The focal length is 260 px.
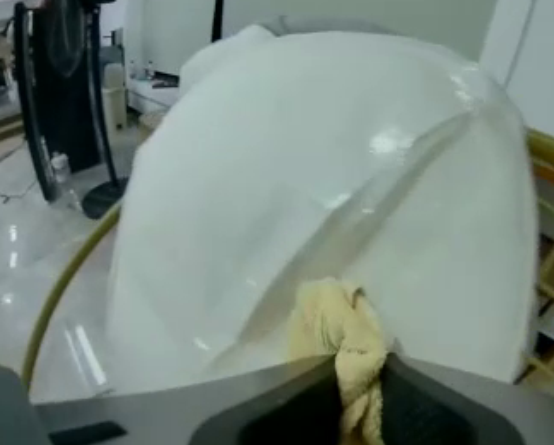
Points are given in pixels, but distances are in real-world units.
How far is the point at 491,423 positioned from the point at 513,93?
842 millimetres

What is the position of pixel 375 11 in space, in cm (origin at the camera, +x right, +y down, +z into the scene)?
(33.2, -87.7, 83.7)

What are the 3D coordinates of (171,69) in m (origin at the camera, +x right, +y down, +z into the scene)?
(-1.081, -1.428, 2.368)

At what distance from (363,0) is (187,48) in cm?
171.9

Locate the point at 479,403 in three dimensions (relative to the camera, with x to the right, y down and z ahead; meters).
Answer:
(0.051, 0.051, 0.046)

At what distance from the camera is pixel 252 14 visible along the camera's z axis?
1.387m

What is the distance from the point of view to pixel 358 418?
0.088m

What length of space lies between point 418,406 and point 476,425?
0.085 feet

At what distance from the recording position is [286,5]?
117.3cm

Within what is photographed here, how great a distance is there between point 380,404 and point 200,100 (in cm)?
22.0

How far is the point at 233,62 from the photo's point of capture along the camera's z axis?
19.0 centimetres

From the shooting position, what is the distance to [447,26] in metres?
0.650

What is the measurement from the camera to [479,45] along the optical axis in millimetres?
588

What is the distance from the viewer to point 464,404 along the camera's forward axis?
0.158ft

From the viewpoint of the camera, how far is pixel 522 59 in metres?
0.420

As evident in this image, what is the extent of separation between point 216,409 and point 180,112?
8.05 inches

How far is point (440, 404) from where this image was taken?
0.174ft

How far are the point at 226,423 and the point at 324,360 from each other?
0.164ft
